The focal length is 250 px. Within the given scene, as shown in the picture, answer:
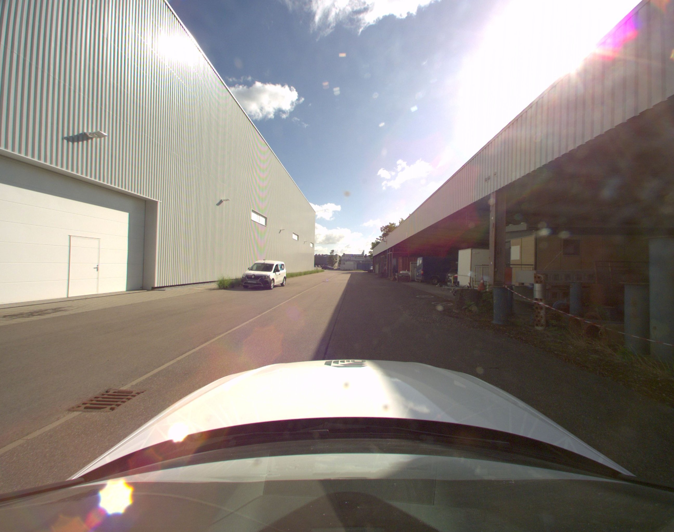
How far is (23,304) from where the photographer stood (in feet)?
25.5

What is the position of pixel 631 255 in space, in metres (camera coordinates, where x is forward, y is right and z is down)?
(8.79, 10.10, -0.31)

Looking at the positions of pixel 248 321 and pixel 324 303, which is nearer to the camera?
pixel 248 321

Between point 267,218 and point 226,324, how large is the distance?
22910 mm

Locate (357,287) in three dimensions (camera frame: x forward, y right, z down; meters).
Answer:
(17.63, 1.09, 1.62)

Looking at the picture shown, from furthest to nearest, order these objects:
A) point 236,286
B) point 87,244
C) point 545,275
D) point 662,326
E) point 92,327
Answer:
point 236,286, point 87,244, point 545,275, point 92,327, point 662,326

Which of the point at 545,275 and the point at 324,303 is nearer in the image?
the point at 545,275

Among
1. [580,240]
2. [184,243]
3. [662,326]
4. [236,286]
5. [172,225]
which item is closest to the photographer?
[662,326]

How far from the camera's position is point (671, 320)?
4191 mm

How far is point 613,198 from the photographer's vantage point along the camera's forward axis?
39.9 feet

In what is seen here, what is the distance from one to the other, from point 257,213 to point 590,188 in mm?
24541

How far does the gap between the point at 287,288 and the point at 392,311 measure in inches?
388

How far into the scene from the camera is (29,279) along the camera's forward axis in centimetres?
819

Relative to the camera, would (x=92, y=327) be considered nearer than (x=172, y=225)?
Yes

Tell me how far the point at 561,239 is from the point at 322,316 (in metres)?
8.83

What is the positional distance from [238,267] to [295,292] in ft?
30.1

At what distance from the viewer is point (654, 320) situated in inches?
156

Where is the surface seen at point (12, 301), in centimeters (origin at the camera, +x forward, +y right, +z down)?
(781, -1019, 114)

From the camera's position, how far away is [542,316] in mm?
5885

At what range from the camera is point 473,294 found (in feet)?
25.7

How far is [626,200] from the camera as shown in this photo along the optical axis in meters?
12.2

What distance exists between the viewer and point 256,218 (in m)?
25.4

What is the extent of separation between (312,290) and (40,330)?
11505 millimetres
